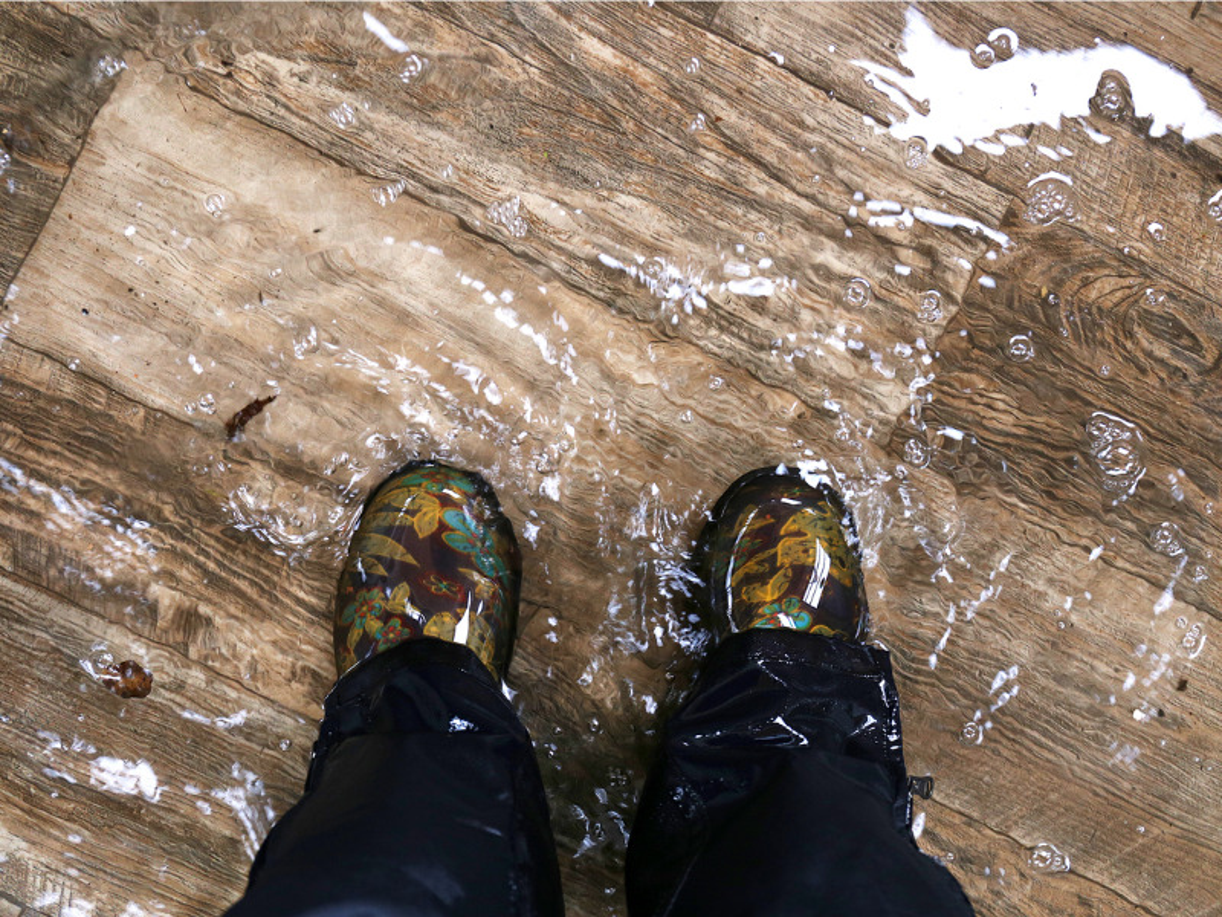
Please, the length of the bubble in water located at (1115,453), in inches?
2.2 inches or so.
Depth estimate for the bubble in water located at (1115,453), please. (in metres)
Its depth is about 0.669 metres.
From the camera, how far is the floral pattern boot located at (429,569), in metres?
Its depth is about 0.630 metres.
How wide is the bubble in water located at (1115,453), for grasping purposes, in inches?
Probably around 1.3 inches.
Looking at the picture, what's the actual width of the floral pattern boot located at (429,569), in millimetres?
It's about 108 millimetres across.
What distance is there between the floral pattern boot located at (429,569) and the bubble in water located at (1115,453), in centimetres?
It's about 42.7 centimetres.
